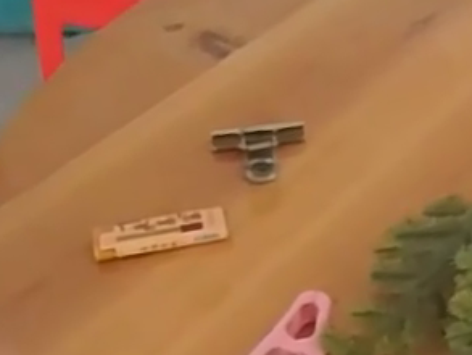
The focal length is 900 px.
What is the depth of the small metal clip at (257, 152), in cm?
58.6
